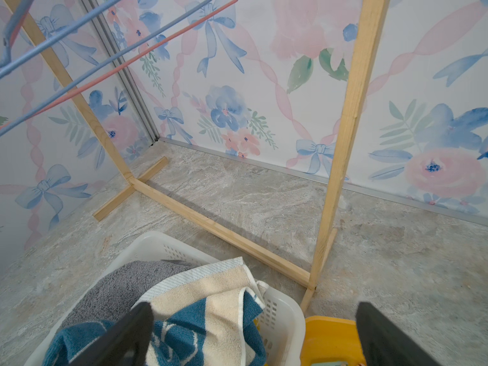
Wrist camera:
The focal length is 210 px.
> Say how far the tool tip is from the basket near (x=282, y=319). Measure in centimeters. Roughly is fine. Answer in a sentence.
The straight-line distance between the gripper tips and the basket near (x=282, y=319) is 27 cm.
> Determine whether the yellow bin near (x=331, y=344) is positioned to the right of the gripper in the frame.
Yep.
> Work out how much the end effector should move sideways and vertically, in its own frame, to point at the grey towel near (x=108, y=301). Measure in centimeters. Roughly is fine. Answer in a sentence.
Aligning the claw with the grey towel near (x=108, y=301) in the end effector's frame takes 21 cm left and 18 cm down.
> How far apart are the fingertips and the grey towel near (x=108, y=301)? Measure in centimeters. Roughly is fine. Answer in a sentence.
Measured from the fingertips, the grey towel near (x=108, y=301) is 31 cm away.
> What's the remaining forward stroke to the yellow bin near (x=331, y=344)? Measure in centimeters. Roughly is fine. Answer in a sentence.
The approach depth from the fingertips to the yellow bin near (x=331, y=344) is about 15 cm.
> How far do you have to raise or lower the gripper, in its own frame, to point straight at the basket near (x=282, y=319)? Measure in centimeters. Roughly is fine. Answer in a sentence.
The TCP, moving up or down in gripper coordinates to center on the basket near (x=282, y=319), needs to go 22 cm down.
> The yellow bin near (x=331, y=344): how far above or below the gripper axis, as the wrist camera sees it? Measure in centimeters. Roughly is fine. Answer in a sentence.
In the tool frame, the up-or-down offset from the tool line to the yellow bin near (x=331, y=344) is 29 cm down.
